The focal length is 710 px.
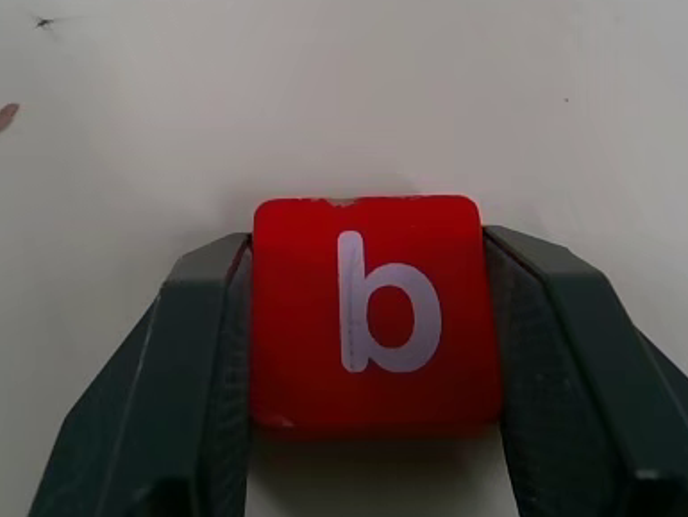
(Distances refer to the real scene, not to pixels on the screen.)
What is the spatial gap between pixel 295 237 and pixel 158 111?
0.04 m

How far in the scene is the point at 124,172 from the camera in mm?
112

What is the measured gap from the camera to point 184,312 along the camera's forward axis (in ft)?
0.23

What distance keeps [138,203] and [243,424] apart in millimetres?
44

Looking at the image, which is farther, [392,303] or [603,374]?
[392,303]

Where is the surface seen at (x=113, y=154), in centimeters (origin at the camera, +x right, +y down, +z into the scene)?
(-3.8, -1.7, 11.3)

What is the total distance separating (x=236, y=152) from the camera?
115mm

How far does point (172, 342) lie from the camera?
68 millimetres

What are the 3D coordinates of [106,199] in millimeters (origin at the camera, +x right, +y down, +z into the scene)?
(-37, -9, 109)

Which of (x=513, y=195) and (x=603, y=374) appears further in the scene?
(x=513, y=195)

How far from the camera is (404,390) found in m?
0.09

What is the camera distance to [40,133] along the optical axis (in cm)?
11.5

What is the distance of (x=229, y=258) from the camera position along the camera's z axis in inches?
3.36

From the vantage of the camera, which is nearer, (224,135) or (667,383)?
(667,383)

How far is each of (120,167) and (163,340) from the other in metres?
0.05

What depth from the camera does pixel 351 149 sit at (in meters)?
0.12

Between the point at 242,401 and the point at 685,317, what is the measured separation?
7.0 cm

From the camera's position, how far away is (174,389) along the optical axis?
0.210 ft

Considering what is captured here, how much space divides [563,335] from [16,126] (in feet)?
0.31

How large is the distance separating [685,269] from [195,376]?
0.270 ft

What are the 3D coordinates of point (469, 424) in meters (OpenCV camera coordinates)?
(0.015, 0.020, 0.086)
